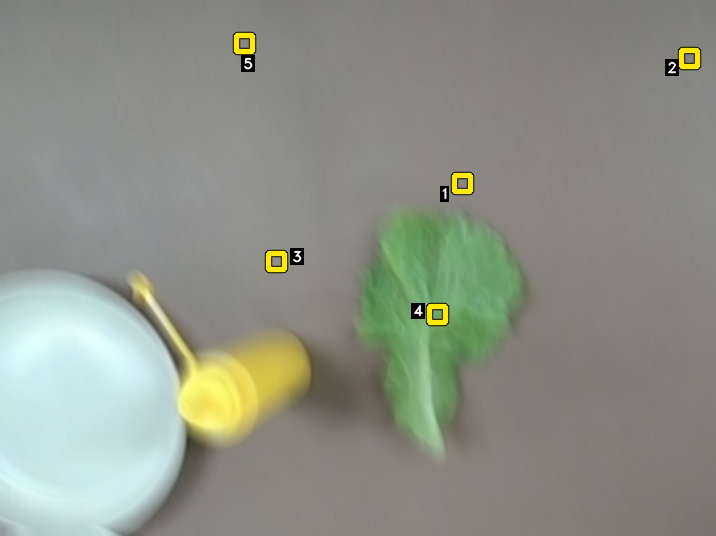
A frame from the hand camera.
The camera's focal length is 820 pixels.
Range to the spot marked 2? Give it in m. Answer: about 0.574 m
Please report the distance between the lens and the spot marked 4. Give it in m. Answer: about 0.588 m
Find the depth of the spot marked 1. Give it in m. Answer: about 0.606 m
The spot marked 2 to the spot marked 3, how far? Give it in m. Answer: about 0.335 m
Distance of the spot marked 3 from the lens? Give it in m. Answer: about 0.632 m
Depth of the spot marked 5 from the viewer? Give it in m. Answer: about 0.634 m
